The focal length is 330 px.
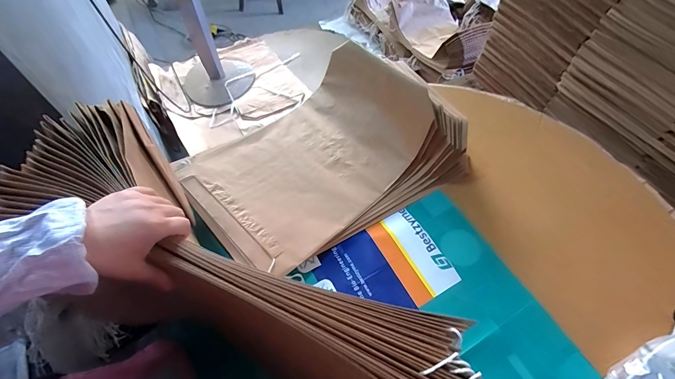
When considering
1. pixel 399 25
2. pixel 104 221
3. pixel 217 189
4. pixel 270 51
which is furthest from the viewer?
pixel 270 51

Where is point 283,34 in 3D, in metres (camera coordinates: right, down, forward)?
(-0.326, -0.945, 2.008)

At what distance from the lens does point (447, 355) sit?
315 millimetres

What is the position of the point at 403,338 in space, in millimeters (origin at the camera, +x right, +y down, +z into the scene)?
(65, 147, 326)

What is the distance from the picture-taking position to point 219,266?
0.351m

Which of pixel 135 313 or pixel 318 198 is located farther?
pixel 318 198

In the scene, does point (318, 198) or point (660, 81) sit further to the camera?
point (660, 81)

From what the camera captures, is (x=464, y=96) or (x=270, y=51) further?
(x=270, y=51)

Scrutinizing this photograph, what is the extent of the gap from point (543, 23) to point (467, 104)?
444mm

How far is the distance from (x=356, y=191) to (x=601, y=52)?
915 millimetres

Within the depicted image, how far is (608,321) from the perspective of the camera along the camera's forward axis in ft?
2.755

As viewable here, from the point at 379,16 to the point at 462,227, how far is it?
1.566 m

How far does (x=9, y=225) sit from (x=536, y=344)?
0.853 meters

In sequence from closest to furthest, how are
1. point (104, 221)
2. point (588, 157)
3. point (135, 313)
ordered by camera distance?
point (104, 221)
point (135, 313)
point (588, 157)

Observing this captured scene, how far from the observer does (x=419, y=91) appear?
2.476ft

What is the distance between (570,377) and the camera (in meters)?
0.653

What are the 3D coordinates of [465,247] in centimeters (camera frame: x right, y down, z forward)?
(30.4, 13.8, 78.7)

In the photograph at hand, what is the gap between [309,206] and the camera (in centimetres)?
77.0

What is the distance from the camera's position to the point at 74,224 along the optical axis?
0.983 ft

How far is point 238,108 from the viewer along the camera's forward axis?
172.0 centimetres

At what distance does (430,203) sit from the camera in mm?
841

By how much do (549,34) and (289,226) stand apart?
3.794 feet

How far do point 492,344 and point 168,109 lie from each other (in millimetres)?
1653
